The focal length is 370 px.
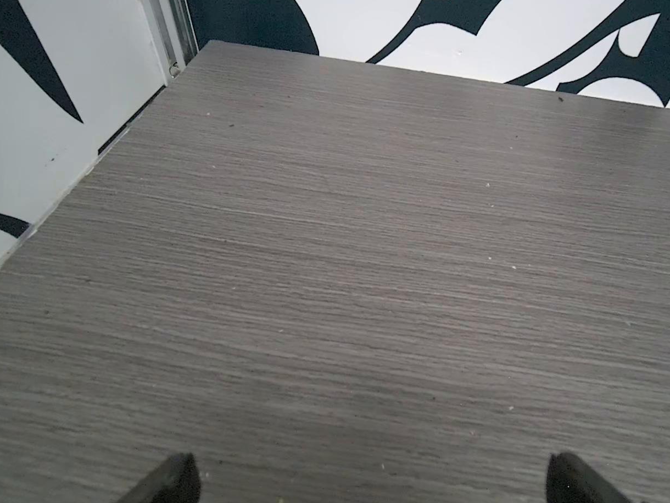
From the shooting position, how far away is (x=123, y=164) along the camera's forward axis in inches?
10.88

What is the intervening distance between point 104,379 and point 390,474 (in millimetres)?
134

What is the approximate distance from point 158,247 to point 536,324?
0.220 meters

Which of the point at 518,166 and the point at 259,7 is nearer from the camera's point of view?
the point at 518,166

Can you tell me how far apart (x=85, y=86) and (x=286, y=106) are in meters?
0.174

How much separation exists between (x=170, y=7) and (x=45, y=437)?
0.392m

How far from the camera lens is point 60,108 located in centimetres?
32.3

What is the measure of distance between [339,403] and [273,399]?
0.030 metres

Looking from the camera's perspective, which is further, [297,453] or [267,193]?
[267,193]

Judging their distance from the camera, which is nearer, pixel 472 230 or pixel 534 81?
pixel 472 230

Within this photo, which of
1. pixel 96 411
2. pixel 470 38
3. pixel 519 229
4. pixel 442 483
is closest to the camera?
pixel 442 483

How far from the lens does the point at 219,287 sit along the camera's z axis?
0.208 m

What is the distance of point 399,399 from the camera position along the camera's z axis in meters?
0.166

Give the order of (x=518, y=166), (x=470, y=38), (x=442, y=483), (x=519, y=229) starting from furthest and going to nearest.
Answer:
1. (x=470, y=38)
2. (x=518, y=166)
3. (x=519, y=229)
4. (x=442, y=483)

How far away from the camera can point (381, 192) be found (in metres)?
0.261

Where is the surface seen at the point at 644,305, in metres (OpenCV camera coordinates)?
(0.181, 0.029, 0.197)

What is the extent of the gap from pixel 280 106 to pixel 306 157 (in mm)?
73

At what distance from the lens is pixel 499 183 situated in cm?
26.8

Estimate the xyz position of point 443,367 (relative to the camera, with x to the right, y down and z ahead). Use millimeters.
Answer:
(54, 53, 175)

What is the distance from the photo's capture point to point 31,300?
204 millimetres

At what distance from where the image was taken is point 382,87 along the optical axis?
0.357m

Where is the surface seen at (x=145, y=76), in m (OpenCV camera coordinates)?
(-0.195, -0.170, 0.412)

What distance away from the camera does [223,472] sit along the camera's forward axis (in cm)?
14.9
